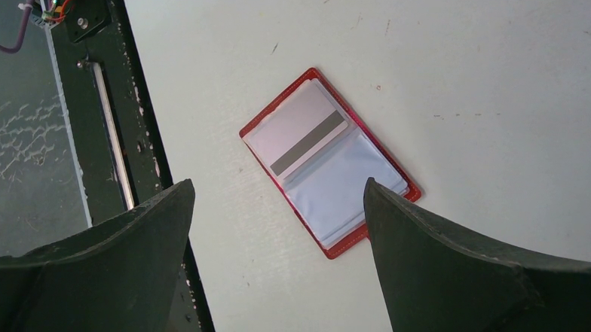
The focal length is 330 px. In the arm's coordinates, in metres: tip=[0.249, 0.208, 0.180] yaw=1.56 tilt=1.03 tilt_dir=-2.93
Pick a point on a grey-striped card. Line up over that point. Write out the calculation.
Grey-striped card: pixel (301, 140)
Spot straight below the gripper: (338, 185)
Gap right in the image ≈ -0.035 m
Gap up in the image ≈ 0.044 m
Image right, in the arm's axes = (cos(yaw), sin(yaw)) = (cos(1.56), sin(1.56)) = (0.011, 1.000)
Image up, in the arm's axes = (-sin(yaw), cos(yaw)) = (-1.000, 0.011)
Move = gap right × image right + gap up × image up = -0.035 × (0.011, 1.000) + 0.044 × (-1.000, 0.011) = (-0.044, -0.035) m
New position = tip + move = (0.249, 0.208) + (-0.044, -0.035) = (0.205, 0.173) m
Length of the move = √((-0.044)² + (-0.035)²) = 0.056 m
Lined up already (within 0.02 m)? 0.056 ≥ 0.02, so no
